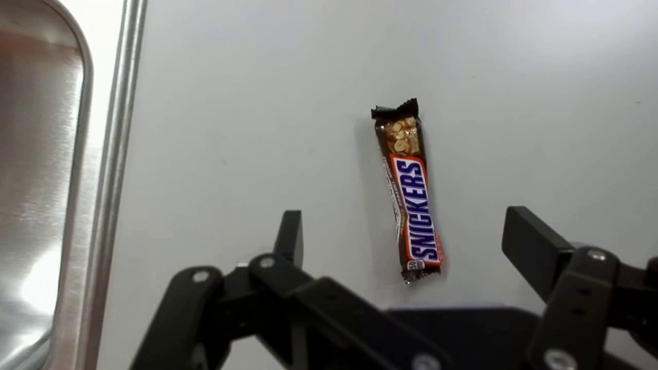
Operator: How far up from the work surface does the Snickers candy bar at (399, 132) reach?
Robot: 2.7 centimetres
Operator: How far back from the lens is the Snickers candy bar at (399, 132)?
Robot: 25.5 centimetres
